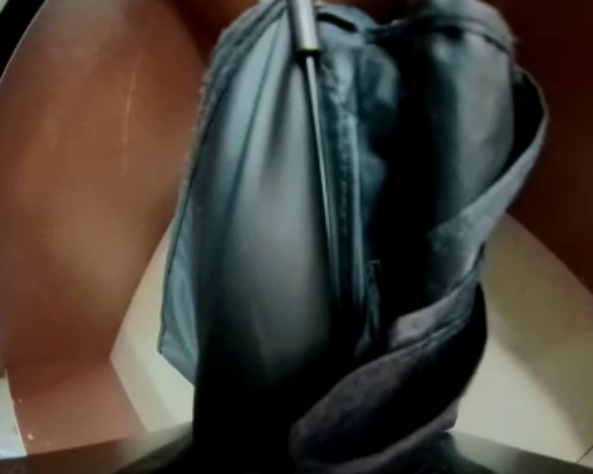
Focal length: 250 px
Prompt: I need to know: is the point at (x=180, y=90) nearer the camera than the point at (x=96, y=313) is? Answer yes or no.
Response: yes

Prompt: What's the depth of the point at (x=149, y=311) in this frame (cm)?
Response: 16.9

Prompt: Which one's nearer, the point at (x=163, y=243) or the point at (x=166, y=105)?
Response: point at (x=166, y=105)

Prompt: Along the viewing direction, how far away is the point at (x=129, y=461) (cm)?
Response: 4.3

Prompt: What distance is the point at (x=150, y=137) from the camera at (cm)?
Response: 14.0

